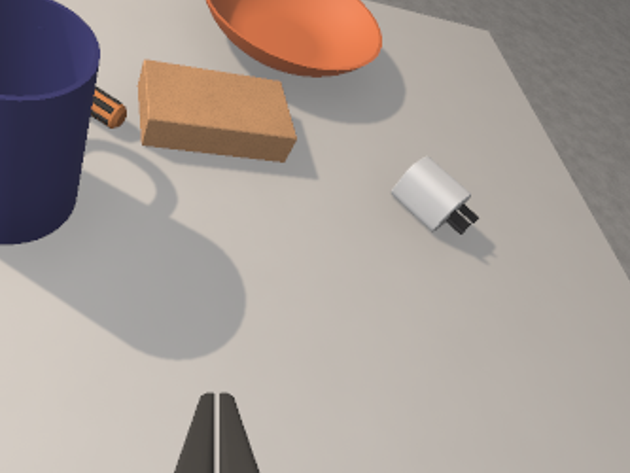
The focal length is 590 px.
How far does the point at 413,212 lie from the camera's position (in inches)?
18.43

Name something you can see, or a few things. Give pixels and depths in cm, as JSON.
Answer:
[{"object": "screwdriver", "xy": [108, 108], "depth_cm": 38.5}, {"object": "plug", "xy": [434, 197], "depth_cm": 45.1}, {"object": "box", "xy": [214, 112], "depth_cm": 41.3}, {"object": "bowl", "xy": [290, 16], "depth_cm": 57.9}]

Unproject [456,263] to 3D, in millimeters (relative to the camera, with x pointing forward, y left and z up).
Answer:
(461, -101, -20)

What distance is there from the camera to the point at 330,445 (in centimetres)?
32.7

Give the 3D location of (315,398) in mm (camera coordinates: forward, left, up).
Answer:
(340, 1, -92)

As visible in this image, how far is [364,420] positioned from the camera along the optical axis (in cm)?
34.5

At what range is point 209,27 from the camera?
52.2cm

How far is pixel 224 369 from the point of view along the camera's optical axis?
326mm

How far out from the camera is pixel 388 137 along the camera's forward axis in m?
0.53

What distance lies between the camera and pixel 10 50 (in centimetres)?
30.5

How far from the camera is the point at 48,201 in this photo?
302 millimetres
